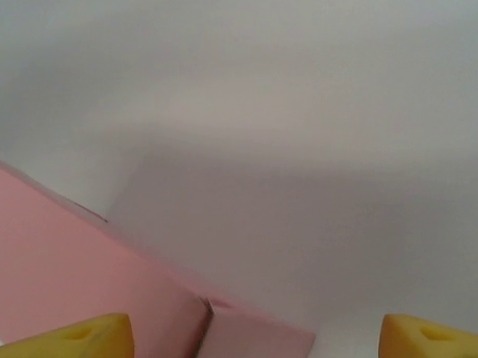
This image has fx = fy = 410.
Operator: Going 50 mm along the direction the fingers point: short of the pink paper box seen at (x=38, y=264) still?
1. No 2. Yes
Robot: 1. No
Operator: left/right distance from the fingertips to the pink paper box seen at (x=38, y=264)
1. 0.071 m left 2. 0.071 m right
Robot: 1. 0.071 m left
